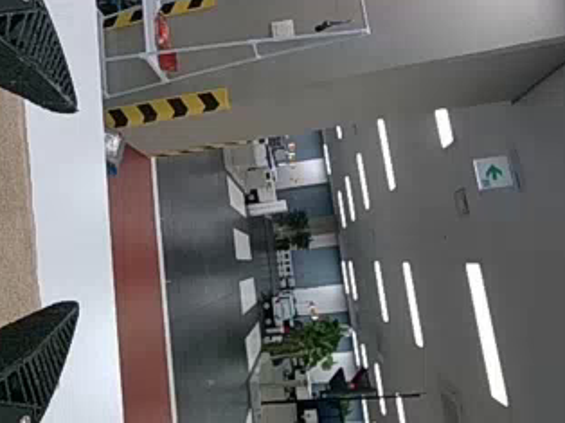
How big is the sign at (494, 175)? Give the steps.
Physical span ~ 22.1 cm
Opposite edges: (492, 157), (496, 187)
Span in pixels = sqrt((496 - 492)**2 + (187 - 157)**2) = 30 px
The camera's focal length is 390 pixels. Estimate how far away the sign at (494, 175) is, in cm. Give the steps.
Distance = focal length * physical span / span in pixels = 390 * 22.1 / 30 = 287.3 cm
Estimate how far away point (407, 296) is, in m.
6.361
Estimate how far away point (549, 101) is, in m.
2.363
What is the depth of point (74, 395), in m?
0.468
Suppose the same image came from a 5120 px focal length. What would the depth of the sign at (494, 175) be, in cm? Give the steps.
Distance = focal length * physical span / span in pixels = 5120 * 22.1 / 30 = 3771.7 cm
